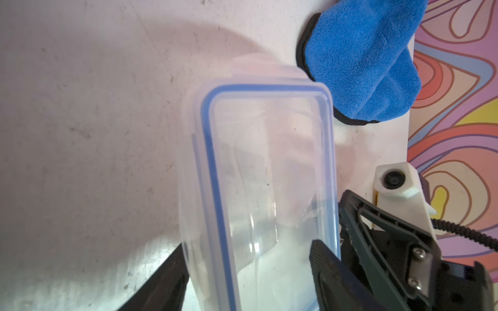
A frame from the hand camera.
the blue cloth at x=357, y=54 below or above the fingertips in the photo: above
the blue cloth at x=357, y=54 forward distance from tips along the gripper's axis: 15.3 cm
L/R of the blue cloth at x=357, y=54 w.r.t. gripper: right
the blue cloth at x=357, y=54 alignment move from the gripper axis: right by 11.7 cm, up by 9.2 cm
